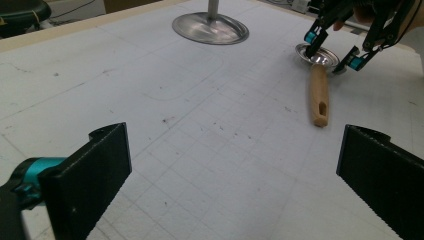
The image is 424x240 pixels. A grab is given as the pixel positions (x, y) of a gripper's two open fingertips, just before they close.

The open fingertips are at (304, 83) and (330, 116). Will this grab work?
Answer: No

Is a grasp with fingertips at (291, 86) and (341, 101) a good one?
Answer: Yes

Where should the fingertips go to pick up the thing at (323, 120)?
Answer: [[299, 89], [333, 98]]

